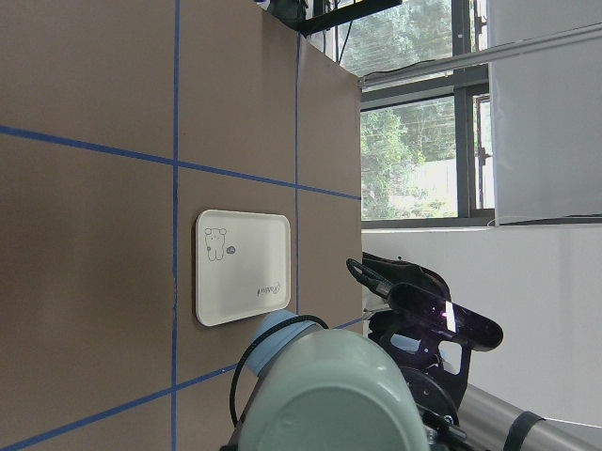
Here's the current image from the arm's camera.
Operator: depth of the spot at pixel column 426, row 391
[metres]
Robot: 0.314 m
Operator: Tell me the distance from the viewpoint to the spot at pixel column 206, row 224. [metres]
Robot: 0.838 m
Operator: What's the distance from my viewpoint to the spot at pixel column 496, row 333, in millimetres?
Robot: 329 mm
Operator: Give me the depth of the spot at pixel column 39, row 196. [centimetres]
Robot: 58.0 cm
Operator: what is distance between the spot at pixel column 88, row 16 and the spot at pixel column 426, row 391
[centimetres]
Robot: 67.7 cm
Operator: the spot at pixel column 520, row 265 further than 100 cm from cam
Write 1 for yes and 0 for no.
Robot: 1
